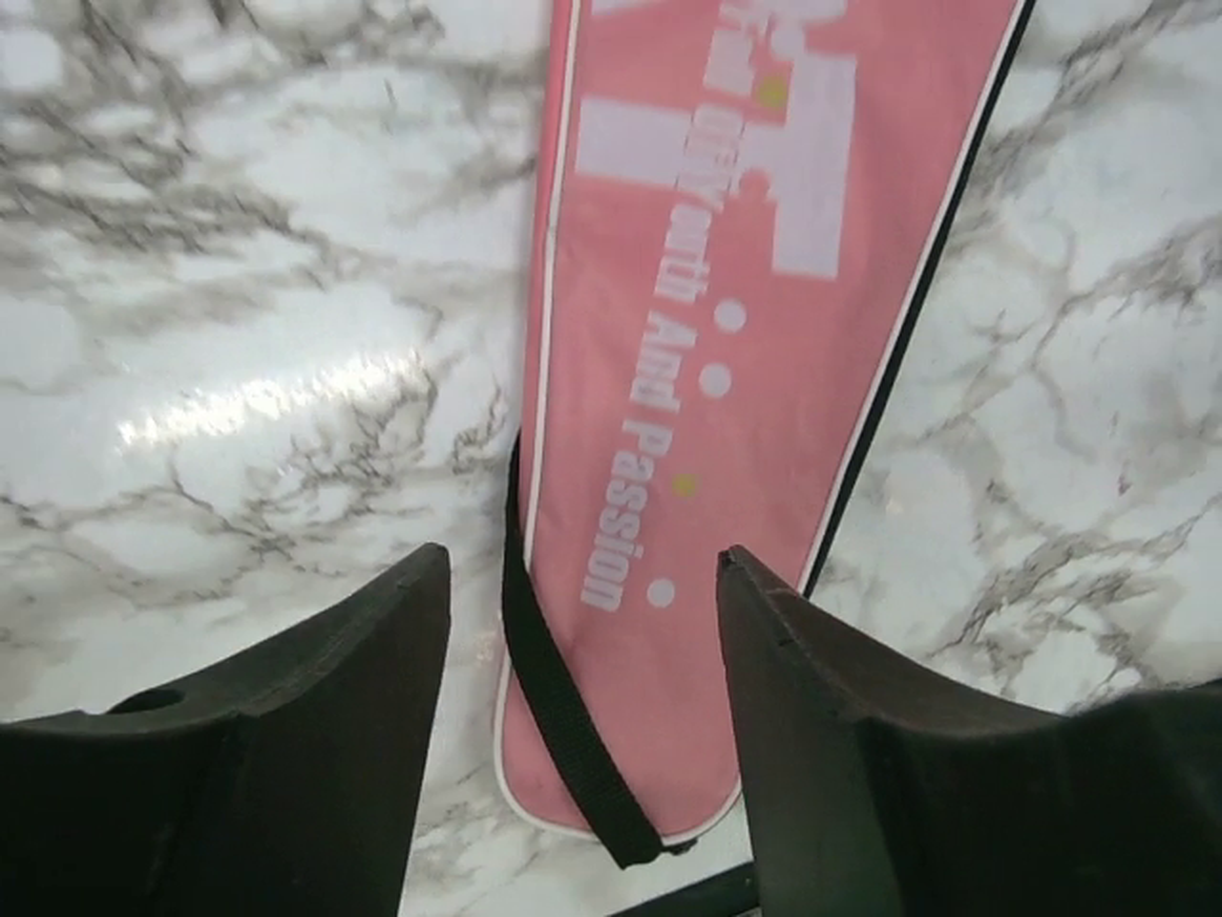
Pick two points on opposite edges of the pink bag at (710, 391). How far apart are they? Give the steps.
Physical span ≈ 13.7 cm
Edge pixels: (529, 325), (865, 448)
Span in pixels = √((865 - 529)² + (448 - 325)²) = 358 px
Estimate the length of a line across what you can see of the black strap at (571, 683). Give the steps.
Physical span ≈ 13.1 cm
Edge pixels: (506, 537), (649, 860)
Span in pixels = √((649 - 506)² + (860 - 537)²) = 353 px
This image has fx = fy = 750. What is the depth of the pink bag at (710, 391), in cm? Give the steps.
Distance = focal length × physical span / span in pixels = 750 × 13.7 / 358 = 28.7 cm
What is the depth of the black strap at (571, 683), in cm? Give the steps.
Distance = focal length × physical span / span in pixels = 750 × 13.1 / 353 = 27.8 cm
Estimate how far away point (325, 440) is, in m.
0.271
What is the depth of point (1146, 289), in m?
0.346
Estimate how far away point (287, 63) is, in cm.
26.2
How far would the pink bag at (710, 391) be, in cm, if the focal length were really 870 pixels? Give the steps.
Distance = focal length × physical span / span in pixels = 870 × 13.7 / 358 = 33.3 cm
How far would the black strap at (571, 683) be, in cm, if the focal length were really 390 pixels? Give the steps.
Distance = focal length × physical span / span in pixels = 390 × 13.1 / 353 = 14.5 cm
